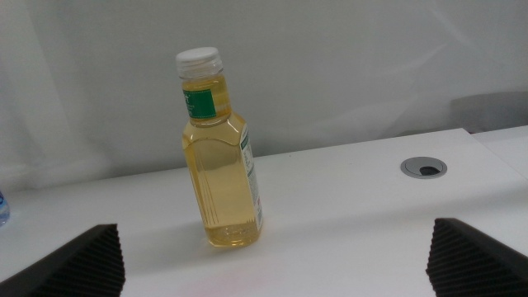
What's the grasp width for the bottle @ (215, 139)?
A: 1.6 centimeters B: 6.0 centimeters C: 3.1 centimeters
Answer:
B
please estimate depth for the bottle @ (215, 139)
A: 17.6 centimeters B: 9.4 centimeters C: 62.2 centimeters D: 33.1 centimeters
Answer:
D
The bottle @ (215, 139) — real length?
A: 12.2 centimeters B: 7.3 centimeters C: 20.4 centimeters
Answer:
C
